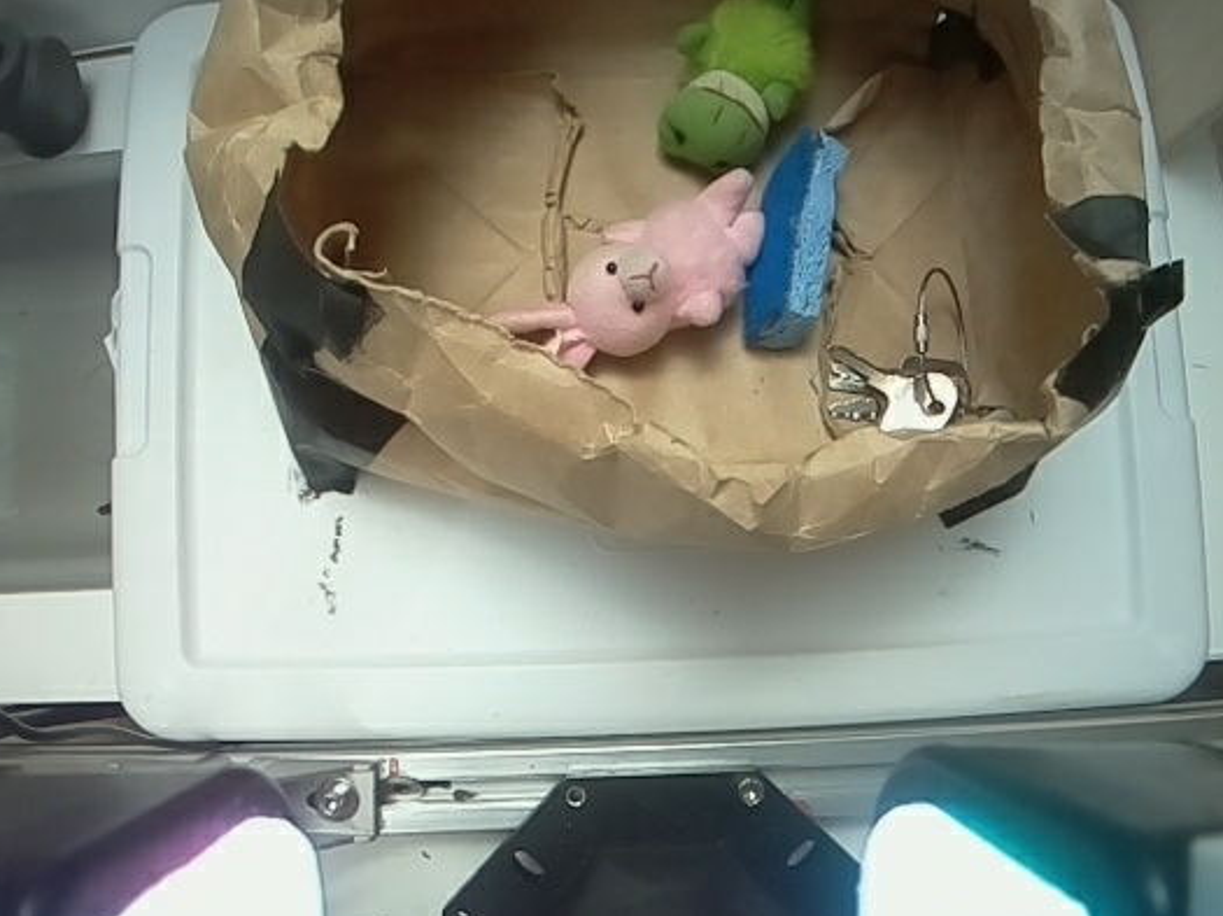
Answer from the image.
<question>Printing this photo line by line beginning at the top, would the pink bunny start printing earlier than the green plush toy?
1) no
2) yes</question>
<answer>1</answer>
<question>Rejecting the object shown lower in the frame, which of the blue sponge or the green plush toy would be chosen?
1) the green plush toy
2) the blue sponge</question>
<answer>1</answer>
